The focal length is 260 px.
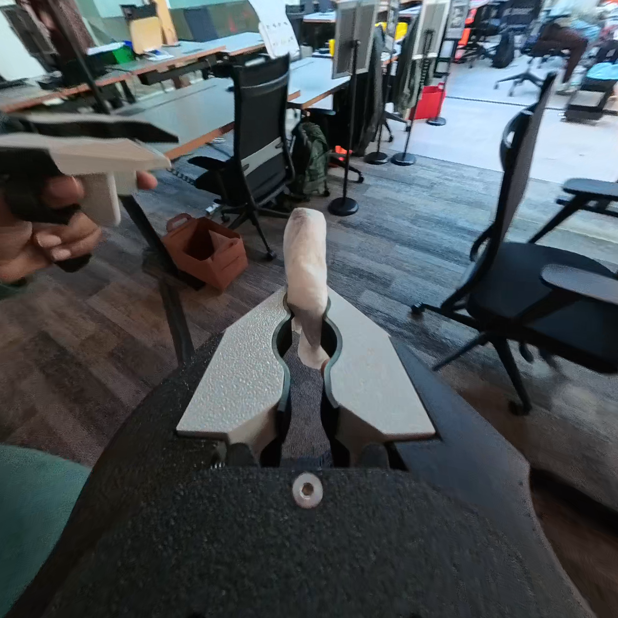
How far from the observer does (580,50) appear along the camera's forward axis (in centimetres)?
317.6

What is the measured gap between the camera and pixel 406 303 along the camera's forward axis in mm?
1549

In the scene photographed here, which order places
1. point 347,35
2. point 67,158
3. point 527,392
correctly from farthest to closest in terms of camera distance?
1. point 347,35
2. point 527,392
3. point 67,158

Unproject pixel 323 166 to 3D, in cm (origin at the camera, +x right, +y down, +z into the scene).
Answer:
(11.1, -110.5, 200.7)

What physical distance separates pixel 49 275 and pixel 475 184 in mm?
3481

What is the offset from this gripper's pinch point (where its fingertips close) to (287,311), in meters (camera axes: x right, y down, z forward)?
(-0.009, 0.015, -0.045)

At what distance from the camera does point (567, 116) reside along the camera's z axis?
3.07 m

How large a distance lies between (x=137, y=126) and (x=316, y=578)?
28.9 cm

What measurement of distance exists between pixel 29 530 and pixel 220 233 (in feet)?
5.45

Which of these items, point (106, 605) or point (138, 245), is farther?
point (138, 245)

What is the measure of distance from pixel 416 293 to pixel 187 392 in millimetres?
1675

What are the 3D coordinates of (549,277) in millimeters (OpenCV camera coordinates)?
(615, -79, 662)

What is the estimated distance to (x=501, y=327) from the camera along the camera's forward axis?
900 millimetres

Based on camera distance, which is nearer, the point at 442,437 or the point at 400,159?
the point at 442,437

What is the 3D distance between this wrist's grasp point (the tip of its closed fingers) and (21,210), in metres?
0.20

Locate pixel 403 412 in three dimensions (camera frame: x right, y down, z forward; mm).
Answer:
(25, 27, 68)

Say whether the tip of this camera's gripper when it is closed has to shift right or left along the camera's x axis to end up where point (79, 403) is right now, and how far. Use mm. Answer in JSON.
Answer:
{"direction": "left", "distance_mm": 1112}

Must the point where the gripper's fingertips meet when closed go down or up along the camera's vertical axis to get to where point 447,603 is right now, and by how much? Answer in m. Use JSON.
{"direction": "down", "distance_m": 0.057}

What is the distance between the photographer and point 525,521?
4.9 centimetres

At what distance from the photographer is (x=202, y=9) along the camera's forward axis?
3.53 m

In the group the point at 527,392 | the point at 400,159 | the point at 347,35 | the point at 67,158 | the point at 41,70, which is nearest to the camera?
the point at 67,158

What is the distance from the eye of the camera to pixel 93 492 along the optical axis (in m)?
0.05

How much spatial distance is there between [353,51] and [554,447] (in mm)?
2176

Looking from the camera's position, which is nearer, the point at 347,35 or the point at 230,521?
the point at 230,521

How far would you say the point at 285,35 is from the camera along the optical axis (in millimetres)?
2101

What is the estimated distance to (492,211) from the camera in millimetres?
2063

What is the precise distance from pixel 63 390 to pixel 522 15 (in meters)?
8.01
